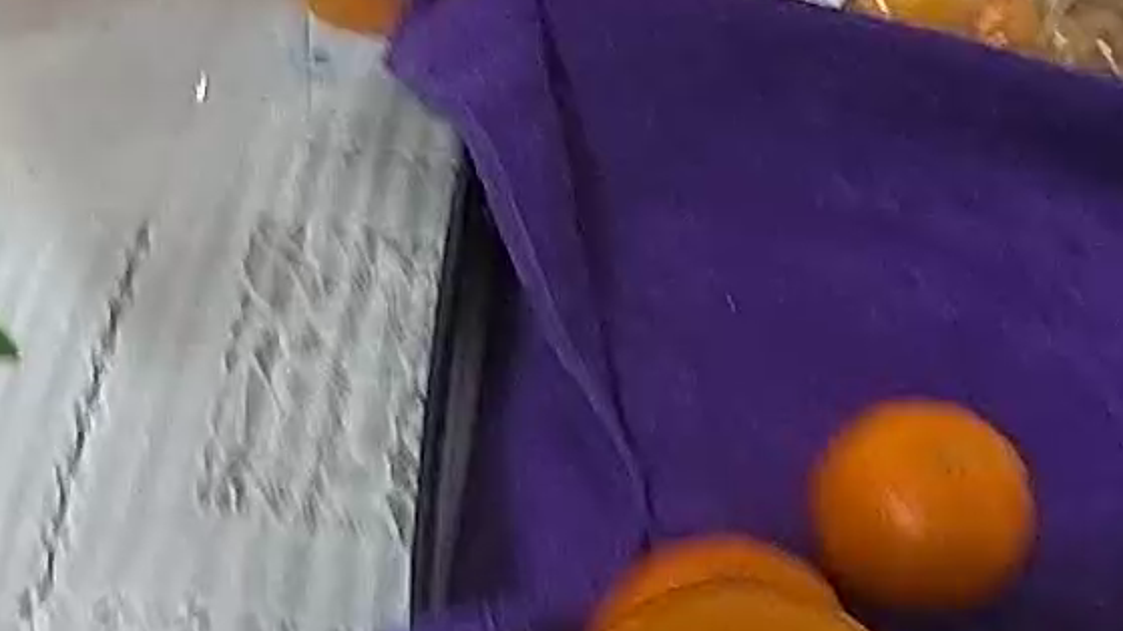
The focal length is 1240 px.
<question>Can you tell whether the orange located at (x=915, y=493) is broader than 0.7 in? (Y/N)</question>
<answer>Y</answer>
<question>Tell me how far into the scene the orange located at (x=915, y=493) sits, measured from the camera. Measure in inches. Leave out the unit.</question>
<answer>8.3</answer>
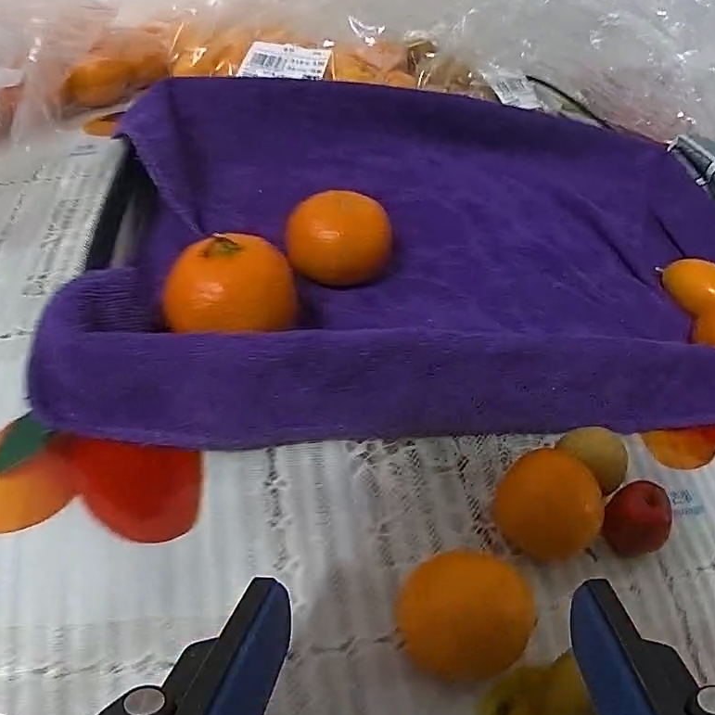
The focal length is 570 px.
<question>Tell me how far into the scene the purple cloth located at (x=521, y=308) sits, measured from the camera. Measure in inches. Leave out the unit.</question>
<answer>9.1</answer>
